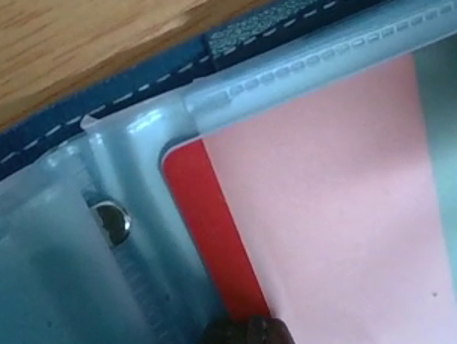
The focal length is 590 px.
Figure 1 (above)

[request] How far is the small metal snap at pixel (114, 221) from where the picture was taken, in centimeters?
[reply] 8
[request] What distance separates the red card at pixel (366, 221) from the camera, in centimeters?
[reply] 9
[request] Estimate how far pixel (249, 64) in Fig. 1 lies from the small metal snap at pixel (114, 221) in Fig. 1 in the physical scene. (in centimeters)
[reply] 3
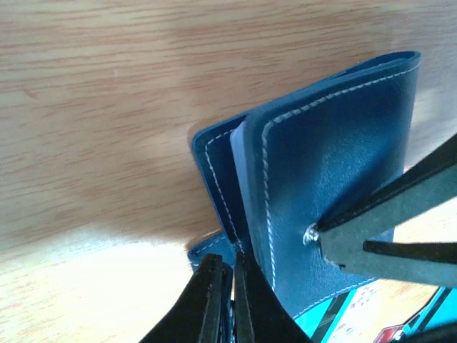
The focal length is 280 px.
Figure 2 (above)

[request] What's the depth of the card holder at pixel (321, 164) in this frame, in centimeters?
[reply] 8
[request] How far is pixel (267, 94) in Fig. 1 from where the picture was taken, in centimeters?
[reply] 8
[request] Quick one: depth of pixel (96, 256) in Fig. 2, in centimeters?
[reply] 9
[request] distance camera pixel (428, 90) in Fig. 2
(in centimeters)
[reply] 12
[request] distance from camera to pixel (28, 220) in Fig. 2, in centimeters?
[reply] 8
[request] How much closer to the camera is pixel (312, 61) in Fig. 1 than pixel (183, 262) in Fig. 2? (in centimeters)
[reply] 3
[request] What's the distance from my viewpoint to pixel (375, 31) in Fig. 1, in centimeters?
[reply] 8
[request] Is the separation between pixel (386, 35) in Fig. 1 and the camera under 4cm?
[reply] nope
